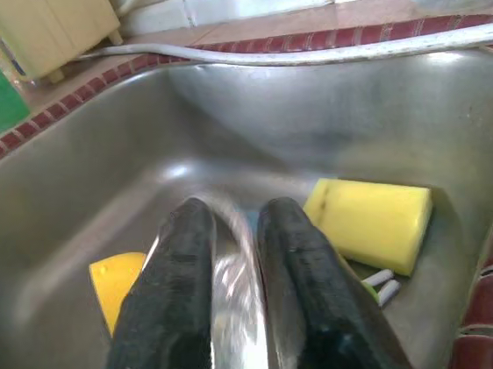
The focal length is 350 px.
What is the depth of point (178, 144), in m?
0.430
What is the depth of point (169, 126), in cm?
42.0
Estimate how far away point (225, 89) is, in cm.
33.8
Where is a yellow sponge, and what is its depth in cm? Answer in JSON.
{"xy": [375, 222], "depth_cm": 26.9}
